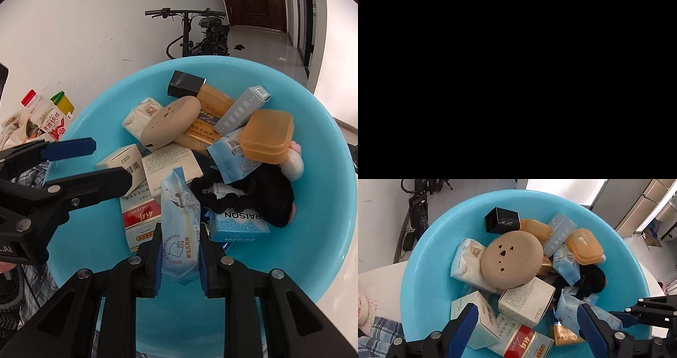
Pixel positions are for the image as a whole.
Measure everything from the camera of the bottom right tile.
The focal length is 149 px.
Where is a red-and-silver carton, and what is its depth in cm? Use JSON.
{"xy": [525, 346], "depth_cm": 18.0}
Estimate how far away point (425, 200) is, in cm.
76.6
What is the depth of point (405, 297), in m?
0.096
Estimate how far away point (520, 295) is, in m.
0.184
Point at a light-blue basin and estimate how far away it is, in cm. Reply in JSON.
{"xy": [431, 271], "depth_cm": 13.5}
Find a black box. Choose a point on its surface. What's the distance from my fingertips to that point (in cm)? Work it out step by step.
Where the fingertips would meet: at (527, 303), depth ≈ 13.1 cm
Black box: at (502, 220), depth ≈ 18.4 cm
Ahead = object depth − fingertip depth = 18.4 − 13.1 = 5.3 cm
Right of the fingertips ≈ -3.2 cm
Down from the fingertips ≈ -9.2 cm
Straight-line distance = √(ahead² + right² + down²) = √(5.3² + (-3.2)² + (-9.2)²) = 11.1 cm
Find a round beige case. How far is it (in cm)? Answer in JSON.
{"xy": [512, 260], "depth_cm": 17.4}
